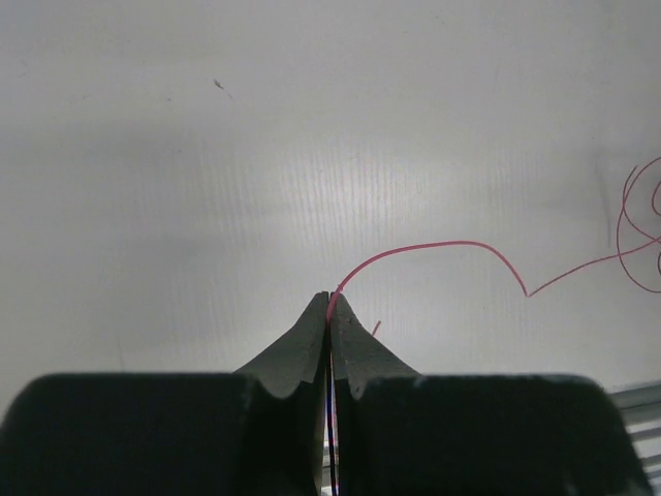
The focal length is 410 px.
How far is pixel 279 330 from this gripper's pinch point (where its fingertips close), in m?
0.156

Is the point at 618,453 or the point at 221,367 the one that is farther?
the point at 221,367

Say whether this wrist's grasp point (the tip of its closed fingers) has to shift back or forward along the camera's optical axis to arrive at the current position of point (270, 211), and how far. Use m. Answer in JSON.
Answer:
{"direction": "forward", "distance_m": 0.133}

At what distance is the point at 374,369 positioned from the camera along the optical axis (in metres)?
0.077

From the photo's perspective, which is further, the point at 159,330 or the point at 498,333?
the point at 498,333

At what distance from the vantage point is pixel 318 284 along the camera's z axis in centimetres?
29.8

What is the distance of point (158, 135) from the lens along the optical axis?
0.262m

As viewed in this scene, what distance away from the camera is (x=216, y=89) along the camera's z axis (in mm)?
263

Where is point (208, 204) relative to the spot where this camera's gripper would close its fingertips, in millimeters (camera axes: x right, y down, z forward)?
(-74, -57, 125)

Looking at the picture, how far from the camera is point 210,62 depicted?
26.0 cm

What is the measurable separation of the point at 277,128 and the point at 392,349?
19.0 cm

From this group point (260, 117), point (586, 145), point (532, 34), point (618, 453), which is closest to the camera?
point (618, 453)

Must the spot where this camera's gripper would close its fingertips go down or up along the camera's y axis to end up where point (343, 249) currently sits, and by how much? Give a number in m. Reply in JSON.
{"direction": "up", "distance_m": 0.026}

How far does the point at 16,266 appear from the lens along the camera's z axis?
0.263 metres

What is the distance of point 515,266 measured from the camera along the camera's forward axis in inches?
12.69

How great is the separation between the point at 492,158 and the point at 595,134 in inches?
3.74

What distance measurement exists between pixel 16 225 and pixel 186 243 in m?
0.105

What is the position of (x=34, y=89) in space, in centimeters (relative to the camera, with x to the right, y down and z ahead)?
(-17.5, -10.8, 24.8)

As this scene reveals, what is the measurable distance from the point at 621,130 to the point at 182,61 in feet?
1.128

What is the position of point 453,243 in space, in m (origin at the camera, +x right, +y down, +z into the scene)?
(0.106, -0.015, 0.310)

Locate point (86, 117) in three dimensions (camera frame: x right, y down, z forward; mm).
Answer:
(-148, -93, 254)

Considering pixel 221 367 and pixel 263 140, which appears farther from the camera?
pixel 221 367

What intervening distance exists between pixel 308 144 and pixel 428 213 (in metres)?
0.104

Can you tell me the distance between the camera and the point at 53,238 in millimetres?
263

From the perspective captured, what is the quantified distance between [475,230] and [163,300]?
0.788 ft

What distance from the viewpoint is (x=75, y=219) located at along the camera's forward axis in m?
0.264

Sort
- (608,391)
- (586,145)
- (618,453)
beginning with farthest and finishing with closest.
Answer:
(608,391) → (586,145) → (618,453)
